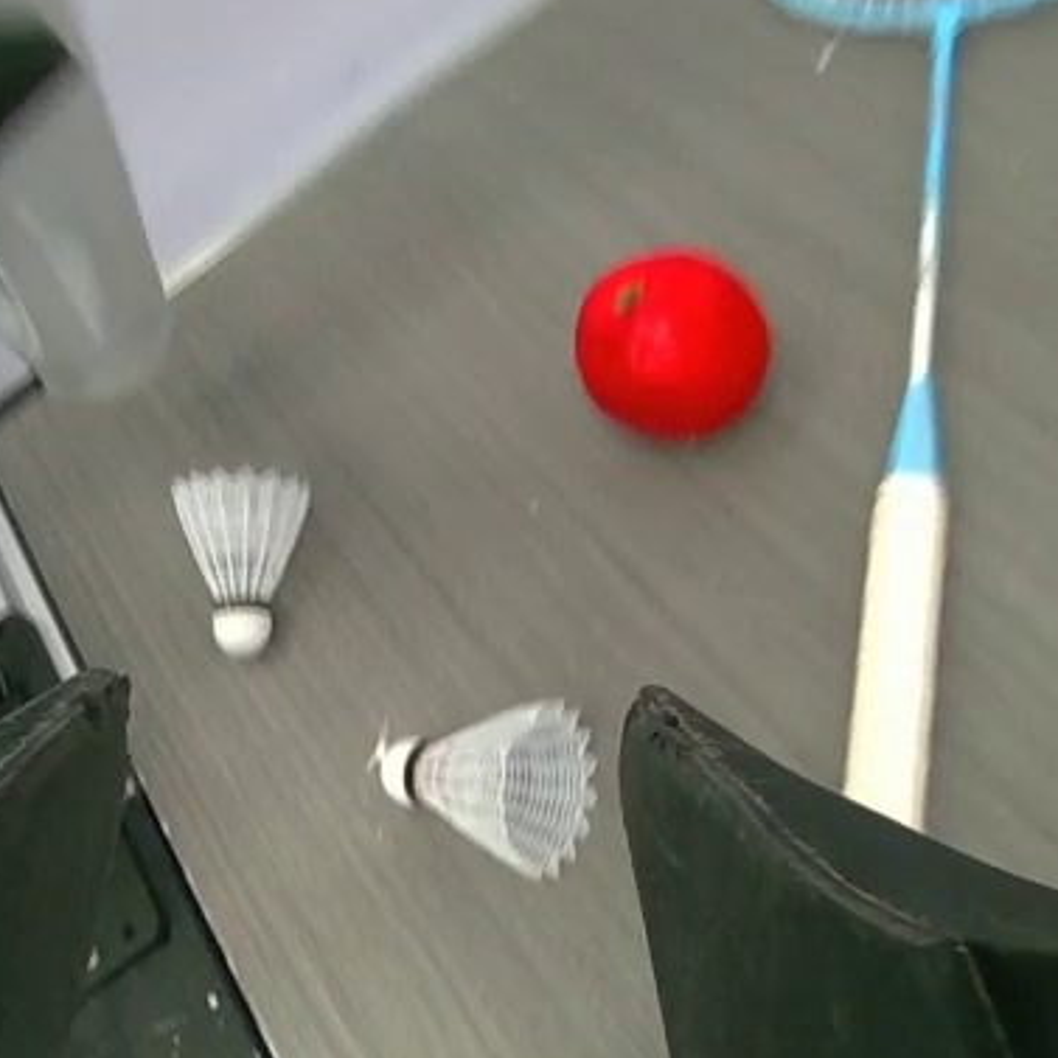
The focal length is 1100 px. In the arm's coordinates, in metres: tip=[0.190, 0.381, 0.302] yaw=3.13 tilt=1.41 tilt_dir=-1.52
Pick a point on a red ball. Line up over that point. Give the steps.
Red ball: pixel (674, 338)
Spot straight below the gripper: (682, 1007)
Gap right in the picture ~ 0.036 m
Gap up in the picture ~ 0.230 m
Picture right, in the arm's axes = (cos(yaw), sin(yaw)) = (cos(3.13), sin(3.13)) = (-1.000, 0.012)
Picture up, in the arm's axes = (-sin(yaw), cos(yaw)) = (-0.012, -1.000)
Move = gap right * picture right + gap up * picture up = 0.036 * (-1.000, 0.012) + 0.230 * (-0.012, -1.000) = (-0.039, -0.230) m
New position = tip + move = (0.190, 0.381) + (-0.039, -0.230) = (0.151, 0.151) m
Length of the move = sqrt((-0.039)**2 + (-0.230)**2) = 0.233 m
Lined up to begin with (within 0.02 m)? 0.233 >= 0.02, so no
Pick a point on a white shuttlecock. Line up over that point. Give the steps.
White shuttlecock: pixel (245, 517)
Spot straight below the gripper: (682, 1007)
Gap right in the picture ~ -0.158 m
Gap up in the picture ~ 0.206 m
Picture right, in the arm's axes = (cos(yaw), sin(yaw)) = (cos(3.13), sin(3.13)) = (-1.000, 0.012)
Picture up, in the arm's axes = (-sin(yaw), cos(yaw)) = (-0.012, -1.000)
Move = gap right * picture right + gap up * picture up = -0.158 * (-1.000, 0.012) + 0.206 * (-0.012, -1.000) = (0.156, -0.208) m
New position = tip + move = (0.190, 0.381) + (0.156, -0.208) = (0.346, 0.173) m
Length of the move = sqrt(0.156**2 + (-0.208)**2) = 0.260 m
Lined up to begin with (within 0.02 m)? 0.260 >= 0.02, so no
